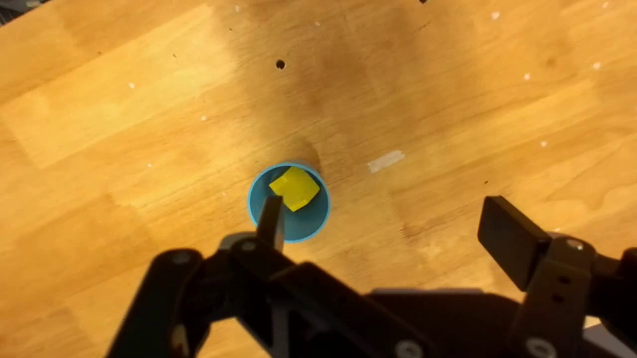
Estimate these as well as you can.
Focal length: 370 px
What is the depth value of point x=140, y=216? Answer in a sentence.

The z-distance from the camera to point x=140, y=216 is 438 mm.

Range to point x=393, y=80? Answer in a sentence.

Looking through the camera, point x=393, y=80 is about 400 mm away.

Check the photo: how much farther is point x=317, y=57 than point x=190, y=301? Answer in a sentence.

The offset in depth of point x=317, y=57 relative to point x=190, y=301 is 300 mm.

Find the depth of point x=387, y=174. Answer in a sentence.

Judging by eye, point x=387, y=174 is 424 mm from the camera.

What is the depth value of point x=539, y=173? Answer in a sentence.

Point x=539, y=173 appears at a camera distance of 421 mm.

Point x=539, y=173 is how far from point x=317, y=57? Answer in a sentence.

The 3D distance between point x=317, y=57 and point x=539, y=173 comes to 285 mm.

